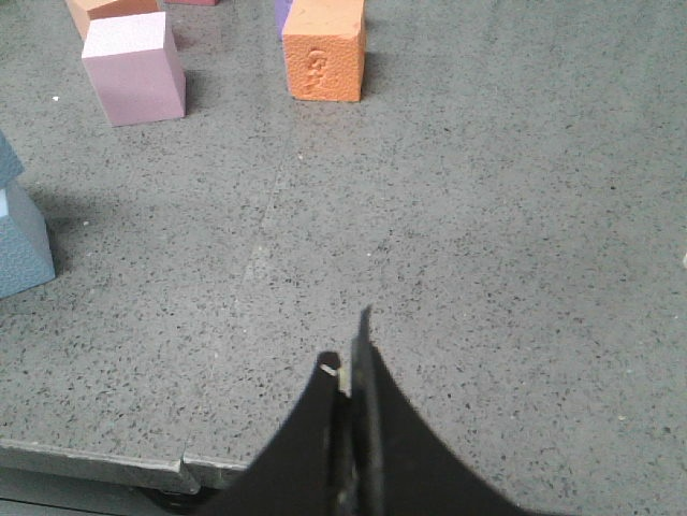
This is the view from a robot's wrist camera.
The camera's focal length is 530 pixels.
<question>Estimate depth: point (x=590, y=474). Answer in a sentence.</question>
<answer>The estimated depth of point (x=590, y=474) from the camera is 24.7 centimetres.</answer>
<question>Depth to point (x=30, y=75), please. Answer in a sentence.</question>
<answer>Along the camera's viewing axis, point (x=30, y=75) is 49.6 centimetres out.</answer>
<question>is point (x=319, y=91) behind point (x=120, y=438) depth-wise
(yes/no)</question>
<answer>Yes.</answer>
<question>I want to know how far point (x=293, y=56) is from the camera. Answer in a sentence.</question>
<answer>The estimated depth of point (x=293, y=56) from the camera is 42.3 centimetres.</answer>
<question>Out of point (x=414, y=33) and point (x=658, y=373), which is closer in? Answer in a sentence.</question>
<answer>Of point (x=414, y=33) and point (x=658, y=373), nearest the camera position is point (x=658, y=373).</answer>
